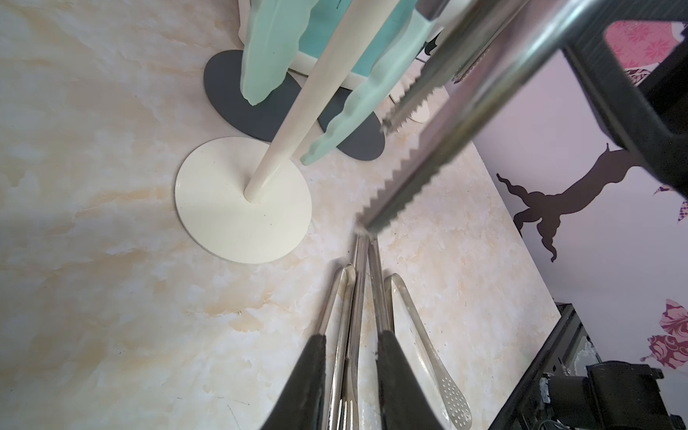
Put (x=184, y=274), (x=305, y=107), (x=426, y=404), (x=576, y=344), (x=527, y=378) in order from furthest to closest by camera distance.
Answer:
(x=576, y=344)
(x=527, y=378)
(x=184, y=274)
(x=305, y=107)
(x=426, y=404)

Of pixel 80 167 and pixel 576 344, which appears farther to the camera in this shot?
pixel 576 344

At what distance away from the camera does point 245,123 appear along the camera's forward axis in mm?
306

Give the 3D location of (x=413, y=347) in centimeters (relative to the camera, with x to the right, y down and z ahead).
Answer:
(8.8, 15.4, 32.8)

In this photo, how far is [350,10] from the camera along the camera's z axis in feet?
0.40

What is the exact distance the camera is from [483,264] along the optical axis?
0.49m

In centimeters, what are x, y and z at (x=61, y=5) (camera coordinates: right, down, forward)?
(-26.8, -18.6, 24.0)

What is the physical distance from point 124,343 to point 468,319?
41.9 centimetres

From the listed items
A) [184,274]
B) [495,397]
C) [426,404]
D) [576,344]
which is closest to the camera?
[426,404]

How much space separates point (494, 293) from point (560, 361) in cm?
19.1

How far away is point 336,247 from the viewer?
31.8 cm

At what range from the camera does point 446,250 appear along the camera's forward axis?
1.455 feet

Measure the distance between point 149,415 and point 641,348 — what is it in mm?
902

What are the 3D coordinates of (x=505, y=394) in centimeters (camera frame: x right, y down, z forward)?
(24.2, 25.1, 39.2)

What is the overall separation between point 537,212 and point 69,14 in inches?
36.09

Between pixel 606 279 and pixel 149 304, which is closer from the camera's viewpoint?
pixel 149 304

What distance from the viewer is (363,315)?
30.4 centimetres

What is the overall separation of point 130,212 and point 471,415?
0.44 m

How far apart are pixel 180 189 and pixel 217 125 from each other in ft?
0.28

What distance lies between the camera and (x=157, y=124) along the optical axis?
0.25 m

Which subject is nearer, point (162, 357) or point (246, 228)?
point (162, 357)

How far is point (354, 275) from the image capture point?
0.31 meters

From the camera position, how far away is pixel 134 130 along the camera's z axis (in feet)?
0.78
